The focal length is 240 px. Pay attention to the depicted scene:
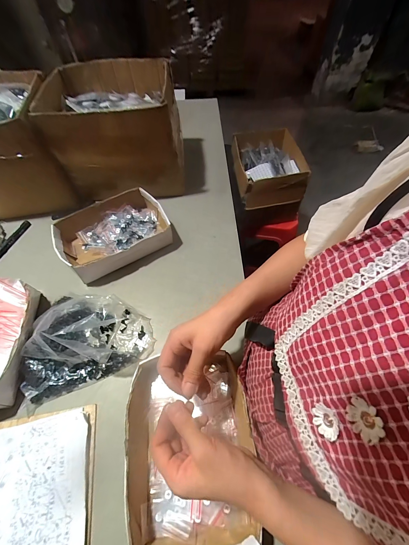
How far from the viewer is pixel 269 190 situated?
2.944ft

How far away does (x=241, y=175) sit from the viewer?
961mm

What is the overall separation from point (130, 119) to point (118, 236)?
26.3 cm

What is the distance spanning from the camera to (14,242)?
2.111 ft

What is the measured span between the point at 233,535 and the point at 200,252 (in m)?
0.497

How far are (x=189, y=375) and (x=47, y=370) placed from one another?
0.973 feet

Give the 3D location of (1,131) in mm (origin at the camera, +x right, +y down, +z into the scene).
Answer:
(-432, -299, 509)

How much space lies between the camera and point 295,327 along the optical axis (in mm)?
238

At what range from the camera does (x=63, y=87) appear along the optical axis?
2.286 ft

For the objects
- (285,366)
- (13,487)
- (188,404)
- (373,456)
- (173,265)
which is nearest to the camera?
(373,456)

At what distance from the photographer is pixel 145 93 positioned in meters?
0.760

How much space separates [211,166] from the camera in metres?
0.845

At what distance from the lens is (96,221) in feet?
2.082

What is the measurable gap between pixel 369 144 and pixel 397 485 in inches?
100.35

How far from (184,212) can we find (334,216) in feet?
1.350

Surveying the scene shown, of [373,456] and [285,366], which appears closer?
[373,456]

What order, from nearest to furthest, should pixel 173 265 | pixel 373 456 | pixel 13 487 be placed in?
pixel 373 456, pixel 13 487, pixel 173 265

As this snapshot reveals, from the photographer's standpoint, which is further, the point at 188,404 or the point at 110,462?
the point at 110,462

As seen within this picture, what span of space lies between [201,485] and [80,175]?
0.727 meters

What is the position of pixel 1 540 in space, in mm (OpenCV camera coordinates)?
(-283, 374, 335)

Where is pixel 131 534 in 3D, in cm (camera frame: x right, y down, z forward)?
(-9.1, 32.4, 29.5)

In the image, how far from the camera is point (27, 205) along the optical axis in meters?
0.666

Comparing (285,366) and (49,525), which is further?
(49,525)
